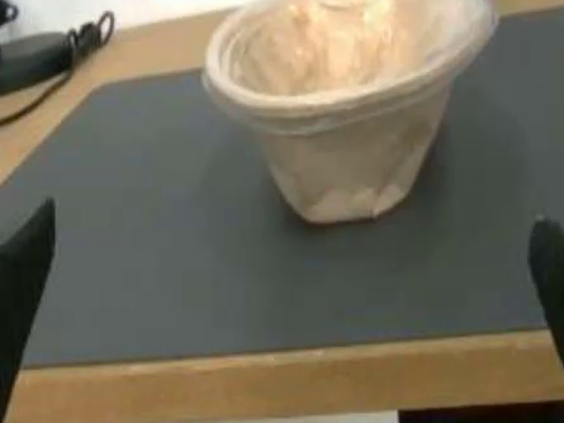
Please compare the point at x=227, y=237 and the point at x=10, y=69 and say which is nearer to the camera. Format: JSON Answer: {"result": "point at x=227, y=237"}
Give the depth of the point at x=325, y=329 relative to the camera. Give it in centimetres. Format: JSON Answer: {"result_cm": 26.2}
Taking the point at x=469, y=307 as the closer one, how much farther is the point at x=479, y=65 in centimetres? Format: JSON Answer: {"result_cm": 21.5}
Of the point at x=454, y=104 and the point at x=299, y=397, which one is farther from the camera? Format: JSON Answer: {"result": "point at x=454, y=104"}
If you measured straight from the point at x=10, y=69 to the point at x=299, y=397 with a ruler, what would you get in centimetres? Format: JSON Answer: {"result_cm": 54.9}
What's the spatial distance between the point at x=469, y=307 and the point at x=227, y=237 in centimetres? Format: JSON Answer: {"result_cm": 13.2}
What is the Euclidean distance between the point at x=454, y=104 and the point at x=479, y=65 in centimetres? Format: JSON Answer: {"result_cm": 6.4}
